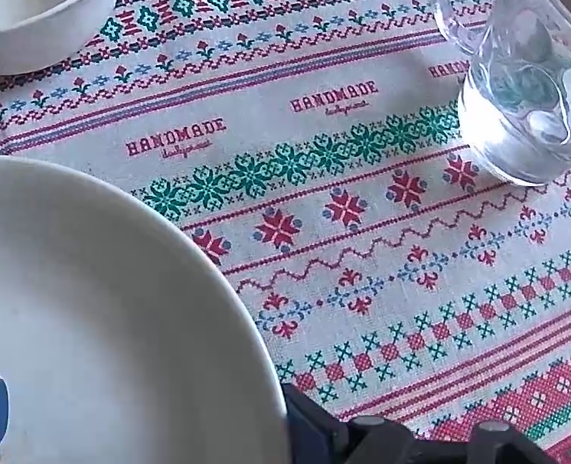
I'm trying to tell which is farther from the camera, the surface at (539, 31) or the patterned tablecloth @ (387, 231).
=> the patterned tablecloth @ (387, 231)
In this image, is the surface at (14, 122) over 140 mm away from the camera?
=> yes
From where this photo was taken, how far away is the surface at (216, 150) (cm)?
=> about 22.2 cm
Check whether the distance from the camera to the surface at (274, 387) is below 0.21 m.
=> yes
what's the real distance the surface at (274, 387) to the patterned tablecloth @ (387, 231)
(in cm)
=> about 11.1 cm
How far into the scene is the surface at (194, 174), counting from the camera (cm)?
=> about 21.9 cm
